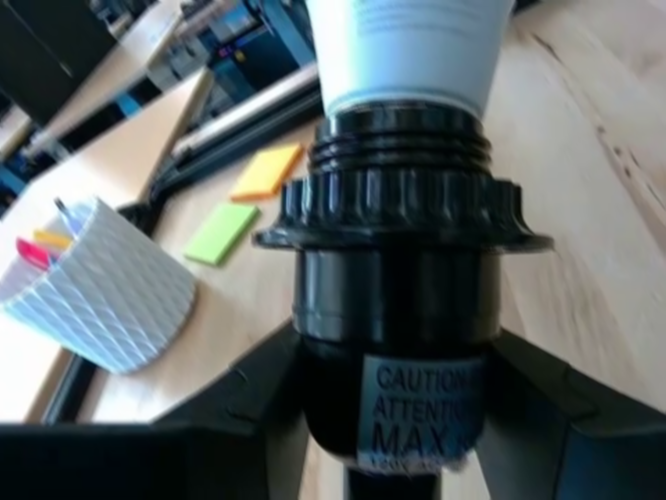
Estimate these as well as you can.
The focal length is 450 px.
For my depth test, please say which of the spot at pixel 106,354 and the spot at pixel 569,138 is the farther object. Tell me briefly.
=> That's the spot at pixel 106,354.
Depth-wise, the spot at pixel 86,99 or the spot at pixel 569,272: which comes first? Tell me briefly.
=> The spot at pixel 569,272, by the look of it.
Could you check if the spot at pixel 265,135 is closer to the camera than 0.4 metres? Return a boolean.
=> False
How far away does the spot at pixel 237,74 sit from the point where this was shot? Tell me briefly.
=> It's about 2.405 metres away.
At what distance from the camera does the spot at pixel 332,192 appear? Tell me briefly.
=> 0.076 metres or so.
